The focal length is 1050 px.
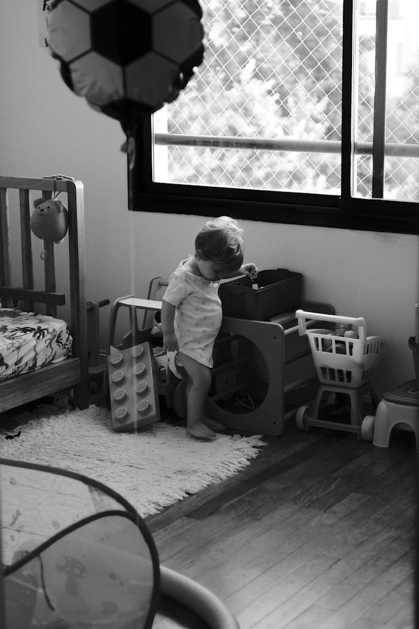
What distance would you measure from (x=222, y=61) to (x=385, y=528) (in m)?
1.99

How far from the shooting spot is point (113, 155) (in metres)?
4.28

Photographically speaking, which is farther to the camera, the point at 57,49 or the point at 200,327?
the point at 200,327

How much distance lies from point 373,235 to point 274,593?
1.63 meters

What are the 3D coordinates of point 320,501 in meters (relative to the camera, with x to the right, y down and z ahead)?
(0.32, 0.54, 3.08)

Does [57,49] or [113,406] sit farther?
[113,406]

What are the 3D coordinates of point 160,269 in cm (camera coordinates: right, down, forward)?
(-20, -18, 429)

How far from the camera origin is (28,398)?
3.60 meters

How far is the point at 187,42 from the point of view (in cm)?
145

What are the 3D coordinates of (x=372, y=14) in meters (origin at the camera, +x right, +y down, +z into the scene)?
(0.57, -1.06, 3.67)

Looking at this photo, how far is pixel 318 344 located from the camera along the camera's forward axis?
3.65 metres

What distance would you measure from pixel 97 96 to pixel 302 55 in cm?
254

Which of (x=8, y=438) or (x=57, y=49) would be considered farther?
(x=8, y=438)

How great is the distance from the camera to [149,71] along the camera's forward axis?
4.71ft

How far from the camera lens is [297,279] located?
153 inches

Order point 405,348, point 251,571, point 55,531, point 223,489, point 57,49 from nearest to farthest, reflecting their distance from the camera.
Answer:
1. point 57,49
2. point 55,531
3. point 251,571
4. point 223,489
5. point 405,348

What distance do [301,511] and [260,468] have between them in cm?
35

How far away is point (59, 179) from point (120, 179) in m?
0.56

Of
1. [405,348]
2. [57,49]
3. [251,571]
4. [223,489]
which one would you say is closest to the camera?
[57,49]

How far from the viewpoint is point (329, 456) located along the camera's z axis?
343 centimetres

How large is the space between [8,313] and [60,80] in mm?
1038

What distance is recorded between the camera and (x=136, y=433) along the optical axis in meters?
3.62

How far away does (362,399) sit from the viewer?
3728 millimetres
